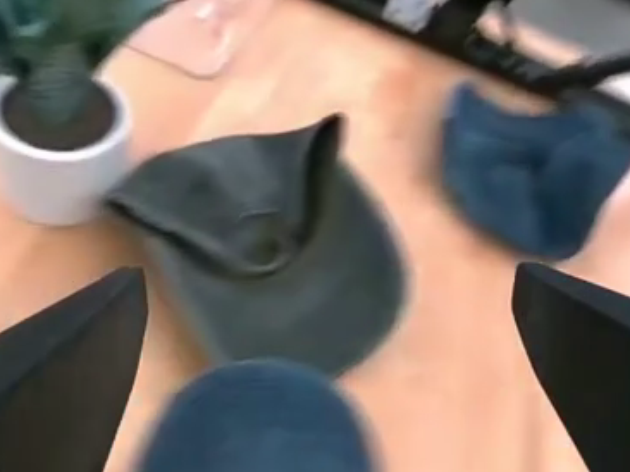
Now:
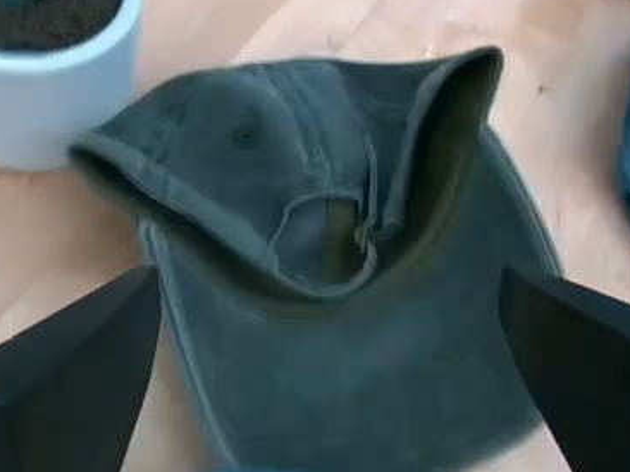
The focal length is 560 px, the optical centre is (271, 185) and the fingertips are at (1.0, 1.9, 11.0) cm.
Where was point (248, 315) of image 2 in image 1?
[220, 286]
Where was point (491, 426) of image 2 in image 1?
[374, 330]
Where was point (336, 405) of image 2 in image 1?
[281, 331]
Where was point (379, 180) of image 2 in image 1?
[284, 200]
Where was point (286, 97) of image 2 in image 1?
[224, 159]
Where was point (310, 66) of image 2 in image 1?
[236, 140]
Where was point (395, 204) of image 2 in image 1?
[294, 213]
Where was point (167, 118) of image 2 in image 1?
[154, 180]
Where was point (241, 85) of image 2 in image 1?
[196, 156]
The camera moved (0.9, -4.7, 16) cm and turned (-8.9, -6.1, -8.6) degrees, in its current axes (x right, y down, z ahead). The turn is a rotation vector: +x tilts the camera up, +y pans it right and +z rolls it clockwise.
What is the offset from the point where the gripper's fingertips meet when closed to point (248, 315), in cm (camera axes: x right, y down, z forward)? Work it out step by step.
Same point in image 1: (220, 286)
Lens distortion: small
With the camera's turn undone = (220, 286) rotated by (8.9, 6.1, 8.6) degrees = (272, 194)
Parallax in y = 194 − 315 = -121 px
Pixels from centre = 194 − 185 = 9 px
Depth = (focal length × move down − pixels from centre × move ahead) / parallax = (560 × (-4.7) − 9 × 16) / (-121) = (-2632 − 144) / (-121) = -2776 / (-121) = 22.9 cm
Right of the camera = (x − centre x) × depth / focal length = (248 − 271) × 22.9 / 560 = -0.9 cm
Down from the camera = (y − centre y) × depth / focal length = (315 − 185) × 22.9 / 560 = 5.3 cm
Offset = (right, down, depth) − fingertips = (-0.9, 5.3, 22.9) − (1.0, 1.9, 11.0) = (-1.9, 3.4, 11.9) cm
If I closed now, would that point be between the fingertips? no
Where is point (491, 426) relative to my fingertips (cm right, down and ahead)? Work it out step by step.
Same point in image 1: (374, 330)
Lens distortion: small
With the camera's turn undone = (374, 330) rotated by (8.9, 6.1, 8.6) degrees = (416, 261)
Parallax in y = 261 − 426 = -165 px
Pixels from centre = 261 − 185 = 76 px
Depth = (focal length × move down − pixels from centre × move ahead) / parallax = (560 × (-4.7) − 76 × 16) / (-165) = (-2632 − 1216) / (-165) = -3848 / (-165) = 23.3 cm
Right of the camera = (x − centre x) × depth / focal length = (491 − 271) × 23.3 / 560 = 9.2 cm
Down from the camera = (y − centre y) × depth / focal length = (426 − 185) × 23.3 / 560 = 10.0 cm
Offset = (right, down, depth) − fingertips = (9.2, 10.0, 23.3) − (1.0, 1.9, 11.0) = (8.2, 8.1, 12.3) cm
If I closed now, would that point be between the fingertips? no
